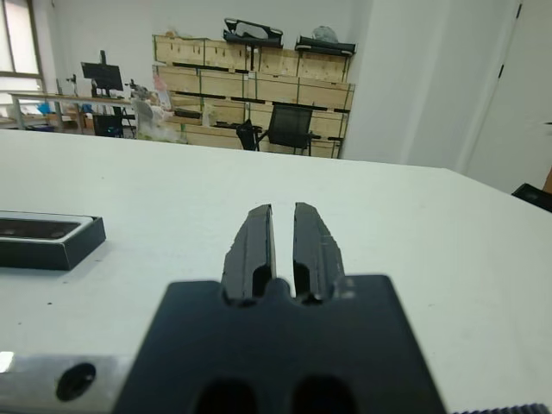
Between the office chair at <289, 130> and the spot at <79, 174>, the distance is 2.41 m.
Between the spot at <103, 230> and the spot at <320, 33>, the distance is 3.47 m.
Between the spot at <221, 92> and the spot at <362, 238>, the distance is 3.04 m.
Between the spot at <488, 47> and the spot at <84, 18>, the distance is 4.60 m.
Of the spot at <84, 18> and the spot at <79, 174>, the one in front from the camera's view is the spot at <79, 174>.
In the depth comparison of the spot at <362, 238> and the office chair at <289, 130>, the closer one is the spot at <362, 238>.
Of the spot at <320, 33> and the spot at <103, 230>, the camera is closer to the spot at <103, 230>.
The estimated depth of the spot at <221, 92> from the camera is 2.83 m.
